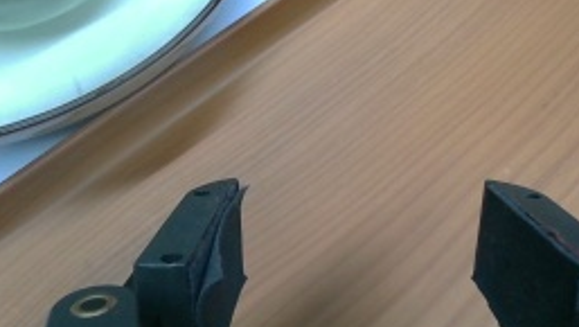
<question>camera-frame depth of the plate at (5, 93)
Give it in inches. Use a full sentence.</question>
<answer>From the lens, the plate at (5, 93) is about 5.9 in away.</answer>
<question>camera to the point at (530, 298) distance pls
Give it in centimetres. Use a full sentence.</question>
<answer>From the lens, the point at (530, 298) is about 8.0 cm away.</answer>
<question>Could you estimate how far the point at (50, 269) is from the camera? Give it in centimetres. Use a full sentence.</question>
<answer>Looking through the camera, the point at (50, 269) is about 13.8 cm away.</answer>
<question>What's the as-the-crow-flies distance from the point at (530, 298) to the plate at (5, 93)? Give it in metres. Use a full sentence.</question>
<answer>Measured point to point, the point at (530, 298) and the plate at (5, 93) are 0.150 m apart.</answer>
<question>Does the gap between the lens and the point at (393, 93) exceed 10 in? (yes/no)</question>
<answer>no</answer>
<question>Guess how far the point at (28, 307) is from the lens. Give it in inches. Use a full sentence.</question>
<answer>The point at (28, 307) is at a depth of 5.3 in.</answer>
